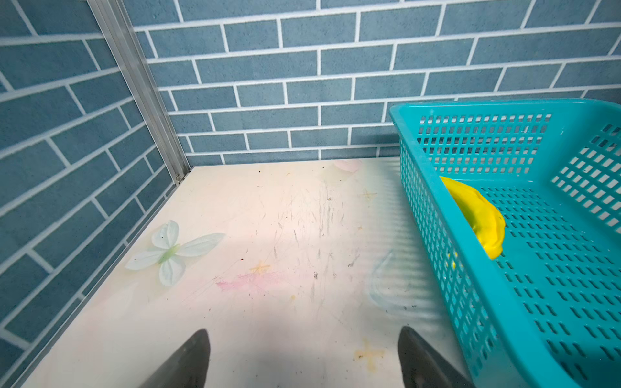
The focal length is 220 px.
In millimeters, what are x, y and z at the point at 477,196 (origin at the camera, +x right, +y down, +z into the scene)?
(213, -18, 263)

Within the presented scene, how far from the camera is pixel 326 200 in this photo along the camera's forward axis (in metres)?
0.343

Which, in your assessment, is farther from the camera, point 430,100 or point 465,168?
point 430,100

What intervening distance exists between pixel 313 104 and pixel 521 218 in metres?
0.357

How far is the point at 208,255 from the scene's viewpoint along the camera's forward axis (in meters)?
0.280

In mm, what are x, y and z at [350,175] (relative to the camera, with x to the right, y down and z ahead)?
(85, -61, 390)

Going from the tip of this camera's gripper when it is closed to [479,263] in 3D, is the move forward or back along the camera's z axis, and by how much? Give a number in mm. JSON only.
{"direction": "forward", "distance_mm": 20}

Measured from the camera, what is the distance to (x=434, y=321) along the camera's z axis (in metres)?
0.197

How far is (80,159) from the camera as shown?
0.991 ft

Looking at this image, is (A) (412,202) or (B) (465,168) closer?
(A) (412,202)

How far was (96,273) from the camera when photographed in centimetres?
31.4

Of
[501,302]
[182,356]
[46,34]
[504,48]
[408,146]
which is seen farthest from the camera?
[504,48]

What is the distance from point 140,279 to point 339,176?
0.321 m

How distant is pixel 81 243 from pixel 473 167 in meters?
0.583

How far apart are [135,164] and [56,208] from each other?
5.51 inches

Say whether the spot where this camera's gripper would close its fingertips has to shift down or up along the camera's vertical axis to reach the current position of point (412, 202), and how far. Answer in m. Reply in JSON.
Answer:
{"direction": "up", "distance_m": 0.062}

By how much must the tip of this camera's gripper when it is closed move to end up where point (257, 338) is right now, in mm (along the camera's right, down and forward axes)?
(-41, 57, 106)

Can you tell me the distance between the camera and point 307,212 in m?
0.325

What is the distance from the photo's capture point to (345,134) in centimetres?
44.7

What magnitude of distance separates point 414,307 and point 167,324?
0.244m

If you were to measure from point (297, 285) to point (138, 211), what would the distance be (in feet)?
1.102

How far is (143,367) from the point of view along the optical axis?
190mm

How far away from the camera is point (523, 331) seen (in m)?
0.088

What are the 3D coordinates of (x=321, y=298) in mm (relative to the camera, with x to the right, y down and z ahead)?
(19, 83, 223)

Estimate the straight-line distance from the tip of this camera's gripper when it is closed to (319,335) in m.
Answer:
0.117

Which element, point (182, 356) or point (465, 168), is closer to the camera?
point (182, 356)

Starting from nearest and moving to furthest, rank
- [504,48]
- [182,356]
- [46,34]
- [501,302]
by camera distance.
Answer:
[182,356] → [501,302] → [46,34] → [504,48]
